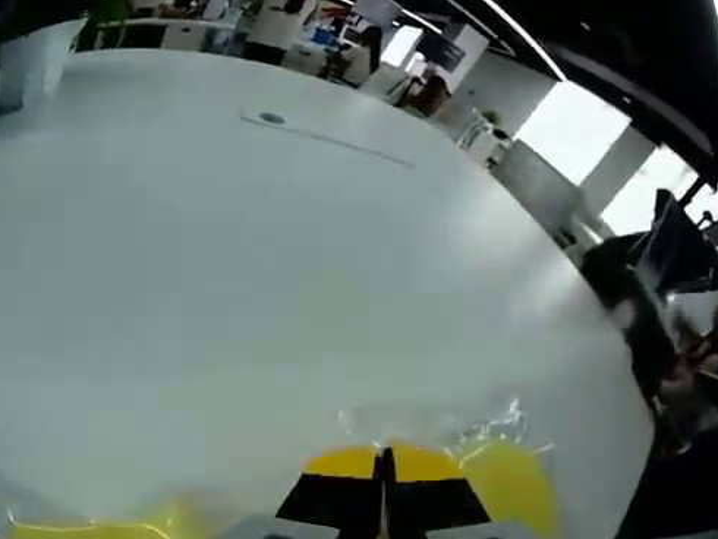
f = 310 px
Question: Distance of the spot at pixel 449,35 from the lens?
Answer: 4.488 m

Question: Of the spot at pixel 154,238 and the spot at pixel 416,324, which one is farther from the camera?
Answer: the spot at pixel 416,324

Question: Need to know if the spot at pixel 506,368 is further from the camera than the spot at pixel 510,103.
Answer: nope

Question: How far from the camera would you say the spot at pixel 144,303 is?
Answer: 0.135 m

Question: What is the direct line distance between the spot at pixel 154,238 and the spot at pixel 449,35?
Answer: 6.464 m

